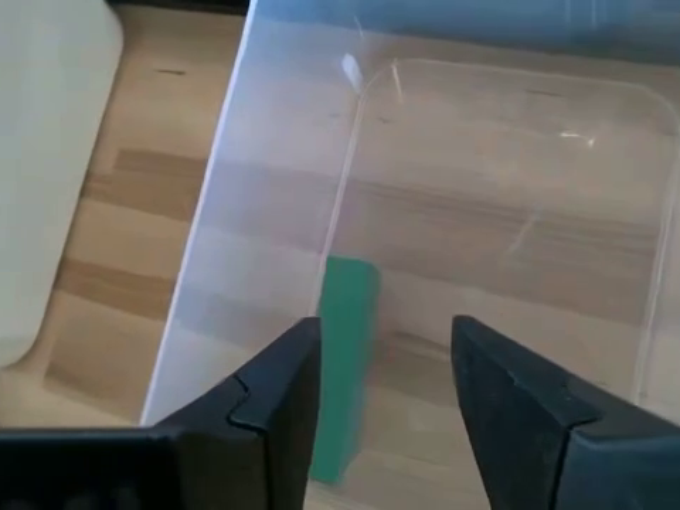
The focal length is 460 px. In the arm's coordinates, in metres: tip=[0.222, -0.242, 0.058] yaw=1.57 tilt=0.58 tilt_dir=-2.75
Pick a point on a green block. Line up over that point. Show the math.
Green block: pixel (349, 295)
Where the gripper would land: (420, 335)
Offset right in the image ≈ -0.021 m
Offset up in the image ≈ 0.013 m
Image right, in the arm's axes = (cos(yaw), sin(yaw)) = (cos(1.57), sin(1.57)) = (0.001, 1.000)
Image up, in the arm's axes = (-sin(yaw), cos(yaw)) = (-1.000, 0.001)
Move = offset right × image right + offset up × image up = -0.021 × (0.001, 1.000) + 0.013 × (-1.000, 0.001) = (-0.013, -0.021) m
Goal = tip + move = (0.222, -0.242) + (-0.013, -0.021) = (0.209, -0.263) m
Length of the move = √((-0.013)² + (-0.021)²) = 0.025 m
Lined up already (within 0.02 m)? 0.025 ≥ 0.02, so no
